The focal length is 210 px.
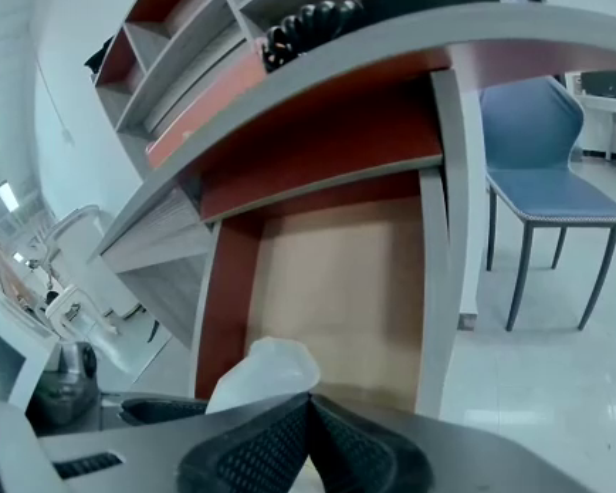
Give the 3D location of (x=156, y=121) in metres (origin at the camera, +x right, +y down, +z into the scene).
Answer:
(-0.541, -0.475, 0.649)

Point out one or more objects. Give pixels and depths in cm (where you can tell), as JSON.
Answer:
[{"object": "drawer", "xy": [335, 284], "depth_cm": 18.1}, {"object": "blue chair", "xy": [550, 169]}]

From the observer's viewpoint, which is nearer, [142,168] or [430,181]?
[430,181]

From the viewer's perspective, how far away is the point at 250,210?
23.8cm

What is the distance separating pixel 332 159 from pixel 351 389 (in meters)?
0.17

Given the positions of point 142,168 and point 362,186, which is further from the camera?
point 142,168

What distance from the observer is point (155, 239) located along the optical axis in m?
0.27

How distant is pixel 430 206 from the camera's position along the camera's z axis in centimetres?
10.7

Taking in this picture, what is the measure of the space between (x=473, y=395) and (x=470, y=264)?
0.39m

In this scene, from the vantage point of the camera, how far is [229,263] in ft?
0.68

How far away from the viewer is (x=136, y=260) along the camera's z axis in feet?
1.19

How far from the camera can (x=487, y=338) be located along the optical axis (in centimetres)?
54.1

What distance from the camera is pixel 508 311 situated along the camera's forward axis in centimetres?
58.5

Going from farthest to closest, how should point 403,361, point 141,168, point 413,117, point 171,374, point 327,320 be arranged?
1. point 141,168
2. point 171,374
3. point 327,320
4. point 403,361
5. point 413,117

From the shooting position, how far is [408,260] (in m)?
0.16

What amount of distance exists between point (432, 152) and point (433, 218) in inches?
1.36

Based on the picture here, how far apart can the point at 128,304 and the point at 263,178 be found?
1627 mm

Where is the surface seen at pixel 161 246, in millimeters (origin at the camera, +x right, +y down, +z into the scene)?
(-214, -6, 278)
